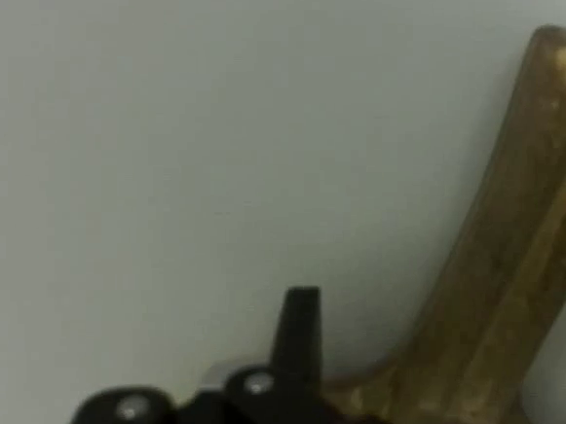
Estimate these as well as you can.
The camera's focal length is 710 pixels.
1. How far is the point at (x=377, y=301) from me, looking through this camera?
16.1 centimetres.
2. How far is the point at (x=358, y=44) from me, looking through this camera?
13.6 centimetres.
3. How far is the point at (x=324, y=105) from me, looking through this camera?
14.1 centimetres.
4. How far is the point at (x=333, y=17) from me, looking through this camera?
13.4 centimetres.
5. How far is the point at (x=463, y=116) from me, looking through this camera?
14.1 centimetres.
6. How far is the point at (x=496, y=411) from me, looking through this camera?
14.9 centimetres.
